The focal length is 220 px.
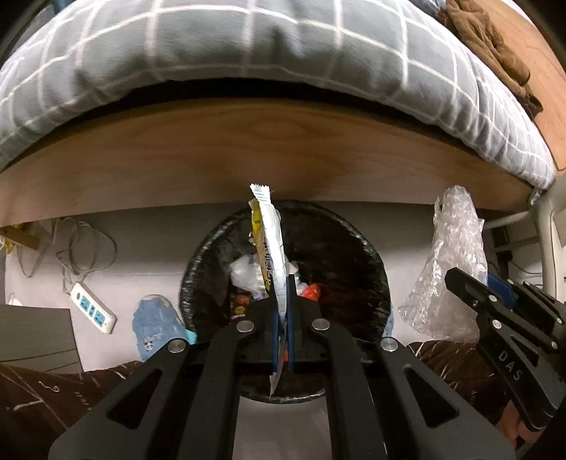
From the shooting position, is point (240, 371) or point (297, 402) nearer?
point (240, 371)

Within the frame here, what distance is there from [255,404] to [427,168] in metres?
0.61

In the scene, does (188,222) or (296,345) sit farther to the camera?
(188,222)

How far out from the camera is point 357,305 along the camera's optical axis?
0.31 meters

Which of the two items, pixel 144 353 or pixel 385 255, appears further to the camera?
pixel 385 255

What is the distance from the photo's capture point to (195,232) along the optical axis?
51.7 cm

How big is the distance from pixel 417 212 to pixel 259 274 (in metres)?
0.61

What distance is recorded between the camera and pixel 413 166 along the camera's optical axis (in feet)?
0.73

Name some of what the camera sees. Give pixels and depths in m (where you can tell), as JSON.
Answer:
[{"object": "grey checked quilt", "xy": [248, 46], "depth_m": 0.077}, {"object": "round black-lined trash bin", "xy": [368, 269], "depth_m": 0.299}, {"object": "dark box", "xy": [35, 336]}, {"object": "blue slipper", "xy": [156, 326], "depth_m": 0.385}, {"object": "bubble wrap", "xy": [449, 262], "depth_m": 0.132}, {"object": "white power strip", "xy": [94, 311]}]

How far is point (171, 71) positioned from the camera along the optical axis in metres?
0.08

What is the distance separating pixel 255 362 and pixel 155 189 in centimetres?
23.4

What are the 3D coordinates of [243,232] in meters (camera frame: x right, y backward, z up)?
(-0.053, -0.308, 0.000)

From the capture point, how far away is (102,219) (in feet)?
1.55

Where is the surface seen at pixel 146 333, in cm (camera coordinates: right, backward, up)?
(-29.6, -37.7, -22.3)

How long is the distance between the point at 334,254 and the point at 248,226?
0.15 m

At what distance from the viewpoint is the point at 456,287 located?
11.5 centimetres

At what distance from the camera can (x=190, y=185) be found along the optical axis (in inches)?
9.02

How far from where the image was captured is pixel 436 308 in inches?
5.30
